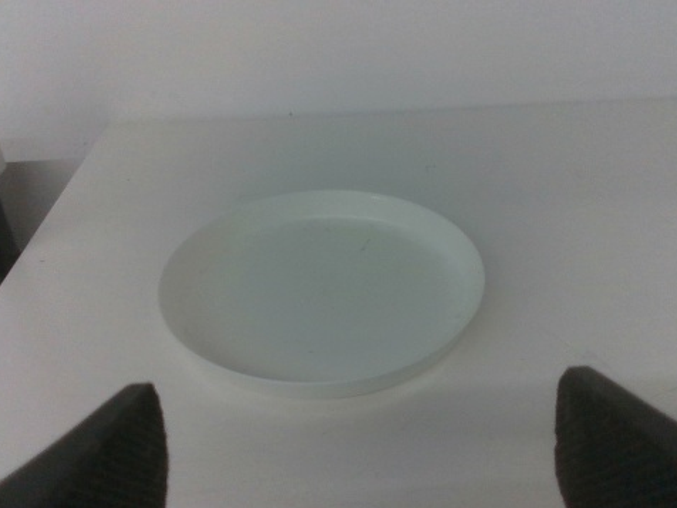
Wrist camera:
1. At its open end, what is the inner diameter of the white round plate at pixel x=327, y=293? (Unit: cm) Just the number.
18
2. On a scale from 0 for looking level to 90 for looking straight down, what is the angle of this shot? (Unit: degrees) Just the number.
33
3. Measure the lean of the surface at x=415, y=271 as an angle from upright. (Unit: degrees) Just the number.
88
